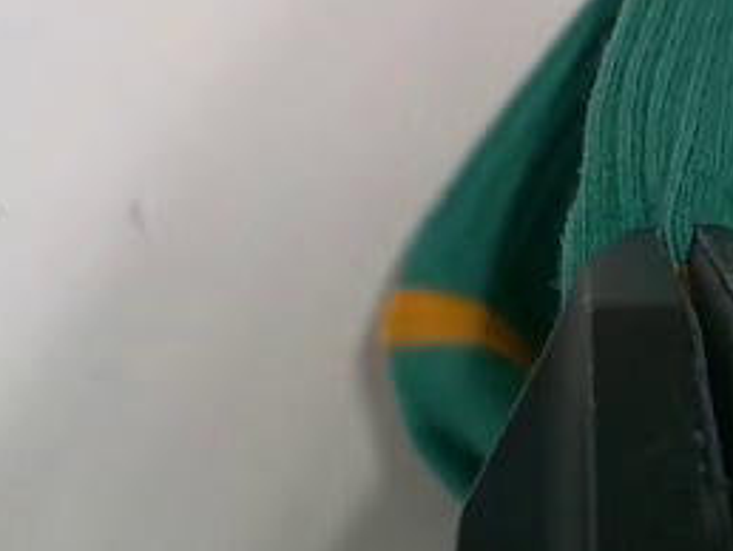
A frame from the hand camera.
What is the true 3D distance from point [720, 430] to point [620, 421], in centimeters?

My estimate is 0.7 cm.

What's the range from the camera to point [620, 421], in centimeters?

I'd say 6.5 cm.

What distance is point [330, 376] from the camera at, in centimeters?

Estimated at 14.1 cm.

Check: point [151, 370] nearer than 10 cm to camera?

No.

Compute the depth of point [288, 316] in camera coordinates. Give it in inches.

5.7 in from the camera.

